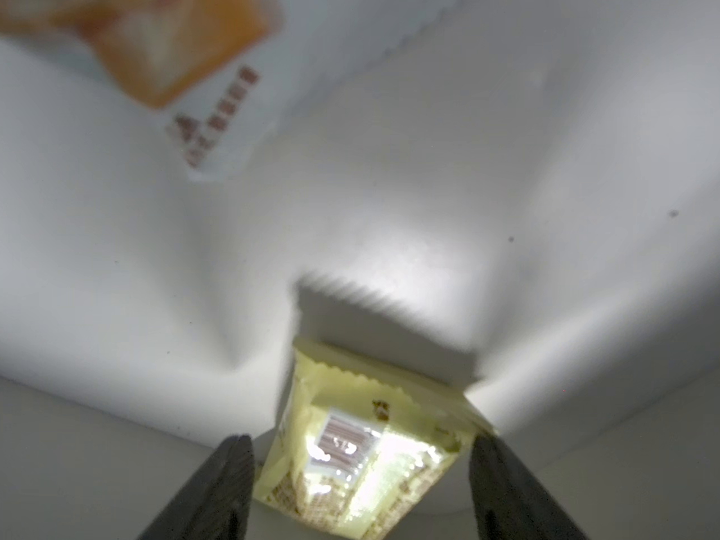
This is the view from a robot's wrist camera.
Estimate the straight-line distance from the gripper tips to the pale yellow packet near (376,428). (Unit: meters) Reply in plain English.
Straight-line range from the fingertips to the pale yellow packet near (376,428): 0.01 m.
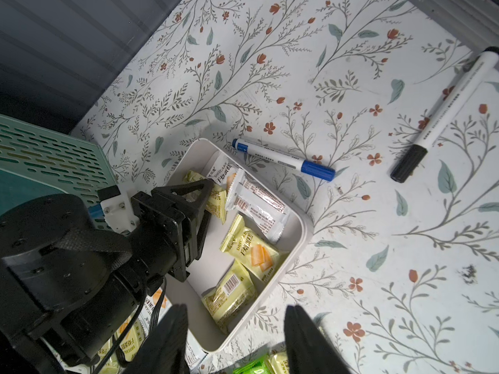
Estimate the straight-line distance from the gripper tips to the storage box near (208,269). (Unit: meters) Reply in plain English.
Straight-line range from the fingertips to the storage box near (208,269): 0.25 m.
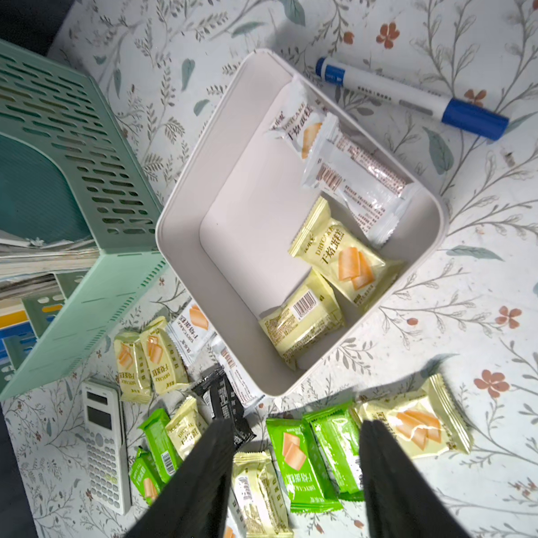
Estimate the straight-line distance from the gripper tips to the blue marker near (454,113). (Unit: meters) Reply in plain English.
Straight-line range from the fingertips to the blue marker near (454,113): 0.20 m.
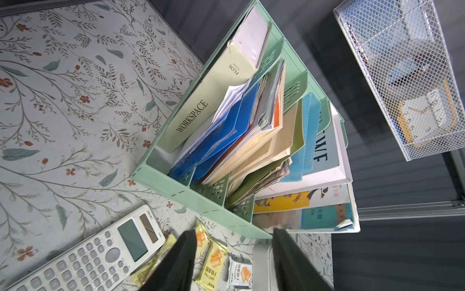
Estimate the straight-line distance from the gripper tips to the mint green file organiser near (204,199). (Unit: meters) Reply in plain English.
Straight-line range from the fingertips to the mint green file organiser near (204,199): 0.21 m.
